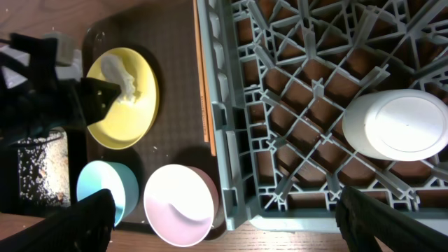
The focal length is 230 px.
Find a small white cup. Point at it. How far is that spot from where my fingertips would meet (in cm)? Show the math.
Where the fingertips would meet: at (221, 208), depth: about 9.5 cm
Small white cup: at (405, 126), depth: about 17.6 cm
Forward = object depth - fingertip depth = 17.6 - 9.5 = 8.1 cm
Right of the fingertips: about 14.4 cm
Down from the fingertips: about -3.4 cm
Straight-line distance = sqrt(forward^2 + right^2 + down^2) = sqrt(8.1^2 + 14.4^2 + (-3.4)^2) = 16.9 cm
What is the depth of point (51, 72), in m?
0.29
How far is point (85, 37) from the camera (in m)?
0.46
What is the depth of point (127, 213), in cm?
38.3
